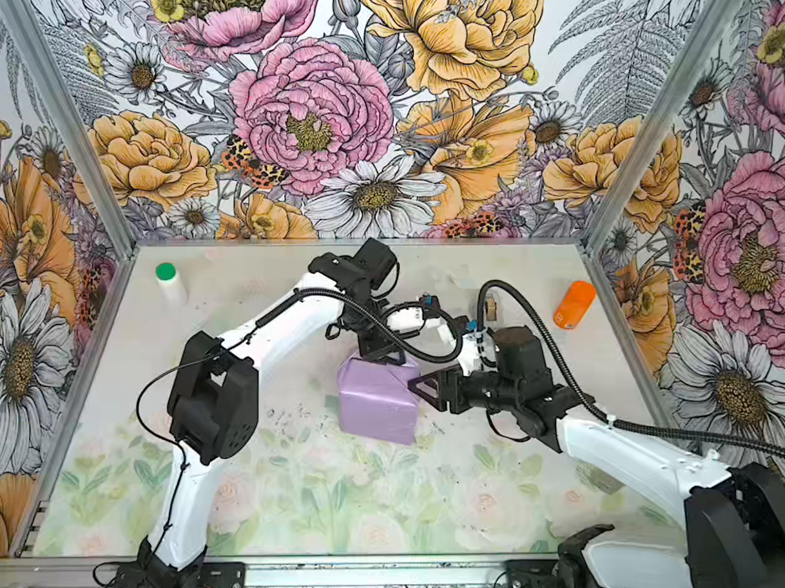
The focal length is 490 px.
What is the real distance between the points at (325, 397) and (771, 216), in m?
0.804
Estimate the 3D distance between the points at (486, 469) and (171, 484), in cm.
55.0
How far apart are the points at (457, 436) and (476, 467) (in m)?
0.064
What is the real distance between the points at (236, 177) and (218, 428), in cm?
73.6
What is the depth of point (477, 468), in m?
0.879
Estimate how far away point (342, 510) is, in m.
0.834
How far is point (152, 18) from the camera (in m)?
0.877
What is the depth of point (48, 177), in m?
0.960
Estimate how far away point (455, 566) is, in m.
0.787
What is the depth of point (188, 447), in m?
0.574
